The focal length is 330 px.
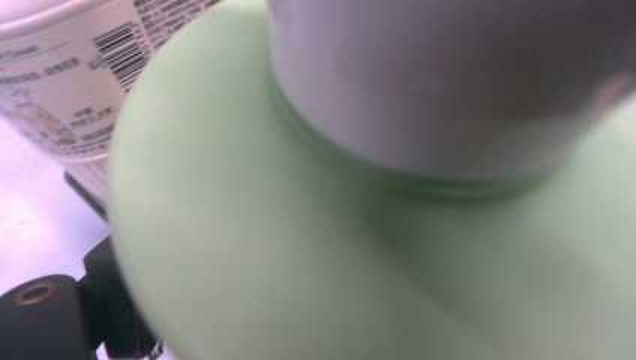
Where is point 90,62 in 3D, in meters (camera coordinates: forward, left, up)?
(0.097, 0.068, 0.035)

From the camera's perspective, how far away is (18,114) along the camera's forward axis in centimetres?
10.0

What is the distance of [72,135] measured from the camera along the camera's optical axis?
110 mm

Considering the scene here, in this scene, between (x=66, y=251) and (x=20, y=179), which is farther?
(x=20, y=179)

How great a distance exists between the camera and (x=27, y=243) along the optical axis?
22.5 centimetres

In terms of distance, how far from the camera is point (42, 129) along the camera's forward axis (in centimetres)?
10.6

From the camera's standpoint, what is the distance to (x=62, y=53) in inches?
3.58

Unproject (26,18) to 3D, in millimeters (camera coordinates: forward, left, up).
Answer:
(82, 73, 41)

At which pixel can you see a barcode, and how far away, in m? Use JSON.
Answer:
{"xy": [120, 50], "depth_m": 0.102}

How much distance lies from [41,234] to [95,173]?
0.495ft

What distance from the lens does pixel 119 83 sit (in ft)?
0.349

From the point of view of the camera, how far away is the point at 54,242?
226 millimetres

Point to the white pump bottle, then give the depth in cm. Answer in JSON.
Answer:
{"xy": [66, 83], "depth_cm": 9.7}

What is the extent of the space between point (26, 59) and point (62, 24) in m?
0.013

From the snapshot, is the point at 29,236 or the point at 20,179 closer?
the point at 29,236

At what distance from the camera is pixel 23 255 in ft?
0.723

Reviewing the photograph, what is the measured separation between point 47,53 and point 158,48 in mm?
29

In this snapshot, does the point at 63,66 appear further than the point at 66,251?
No

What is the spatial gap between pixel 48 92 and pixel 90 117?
0.55 inches
